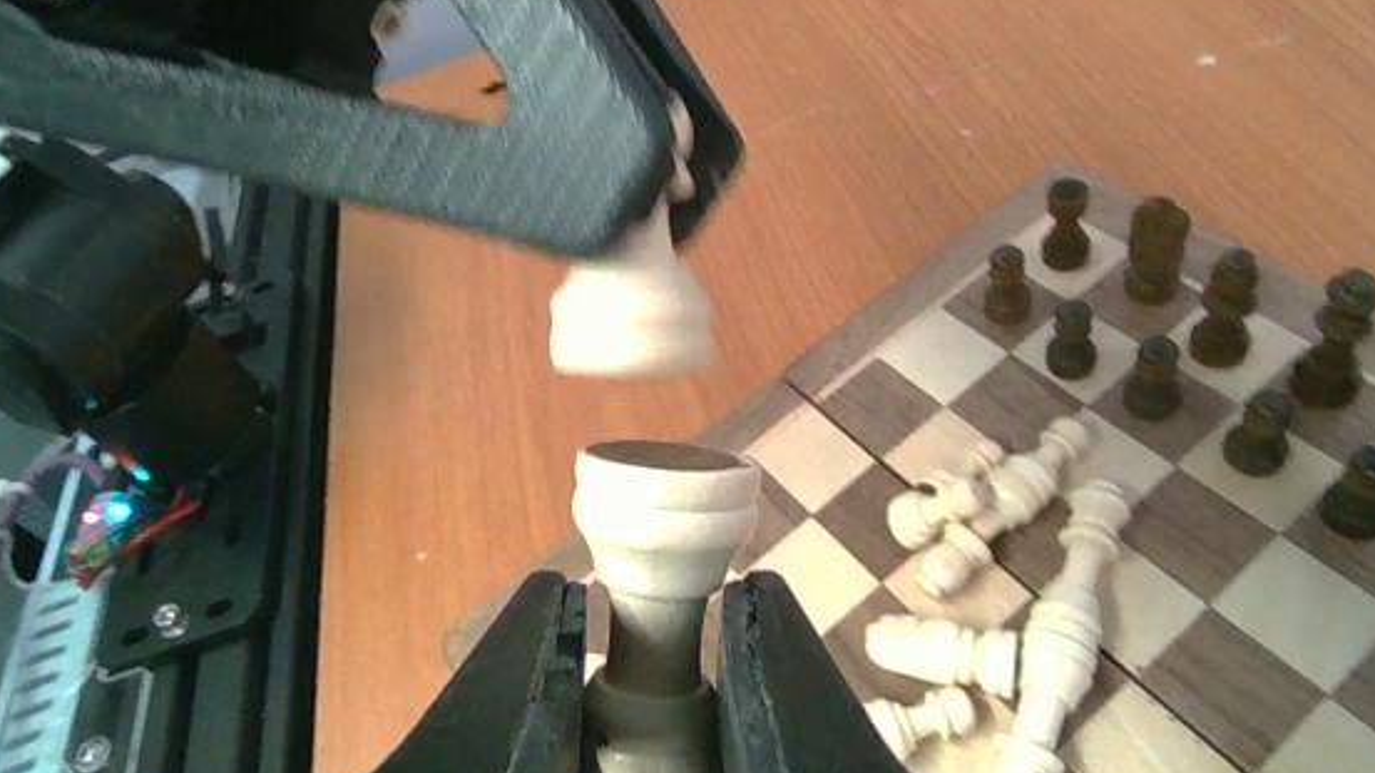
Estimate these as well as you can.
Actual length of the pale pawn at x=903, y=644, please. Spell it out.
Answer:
Four centimetres.
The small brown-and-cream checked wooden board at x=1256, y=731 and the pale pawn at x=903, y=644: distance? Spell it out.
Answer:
Eight centimetres.
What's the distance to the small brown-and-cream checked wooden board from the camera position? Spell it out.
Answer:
Twenty-three centimetres.
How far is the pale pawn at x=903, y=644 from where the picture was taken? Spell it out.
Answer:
Twenty-five centimetres.
